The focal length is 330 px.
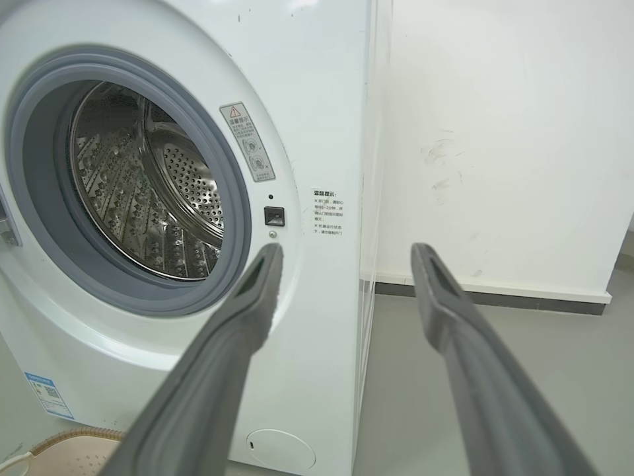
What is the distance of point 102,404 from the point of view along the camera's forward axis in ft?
1.92

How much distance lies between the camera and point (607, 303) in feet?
2.79

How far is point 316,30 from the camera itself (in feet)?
0.87

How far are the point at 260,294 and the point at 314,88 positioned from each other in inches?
9.61

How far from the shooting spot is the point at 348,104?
0.925ft

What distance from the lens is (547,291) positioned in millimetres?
888

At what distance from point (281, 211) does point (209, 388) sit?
0.30 metres

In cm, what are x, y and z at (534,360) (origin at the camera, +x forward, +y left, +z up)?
(75.2, -53.5, -30.2)

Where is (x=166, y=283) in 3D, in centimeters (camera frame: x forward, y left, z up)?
(54.3, 24.2, -7.3)

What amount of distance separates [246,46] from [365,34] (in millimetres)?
104

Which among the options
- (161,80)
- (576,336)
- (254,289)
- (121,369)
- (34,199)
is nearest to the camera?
(254,289)

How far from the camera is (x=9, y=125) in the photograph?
1.328ft

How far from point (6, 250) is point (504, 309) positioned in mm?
1132

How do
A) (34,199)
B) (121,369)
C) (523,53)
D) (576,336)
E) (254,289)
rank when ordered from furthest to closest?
(576,336) → (523,53) → (121,369) → (34,199) → (254,289)

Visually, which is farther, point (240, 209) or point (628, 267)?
point (628, 267)

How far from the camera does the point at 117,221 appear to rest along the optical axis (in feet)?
2.32

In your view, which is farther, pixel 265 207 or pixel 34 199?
pixel 34 199

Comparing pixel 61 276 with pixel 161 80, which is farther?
pixel 61 276

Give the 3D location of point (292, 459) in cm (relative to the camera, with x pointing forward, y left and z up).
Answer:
(52.3, 3.9, -35.6)

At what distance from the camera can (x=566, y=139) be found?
2.444 ft

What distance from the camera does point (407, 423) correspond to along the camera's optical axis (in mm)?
637

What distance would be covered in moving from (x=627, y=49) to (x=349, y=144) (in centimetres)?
81.9

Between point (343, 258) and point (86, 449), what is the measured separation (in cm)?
50.0
